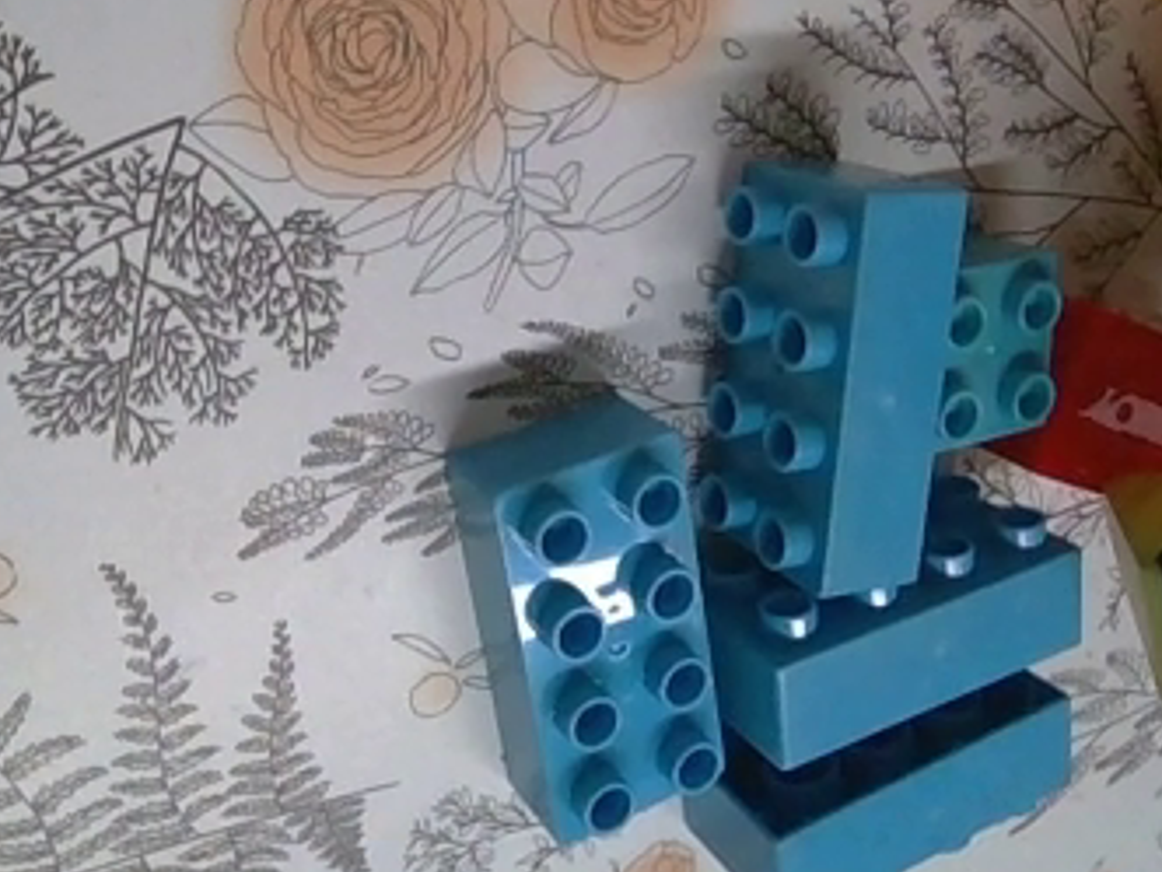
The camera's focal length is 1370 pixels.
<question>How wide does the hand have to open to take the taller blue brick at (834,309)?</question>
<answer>35 millimetres</answer>
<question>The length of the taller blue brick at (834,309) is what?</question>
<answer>64 millimetres</answer>
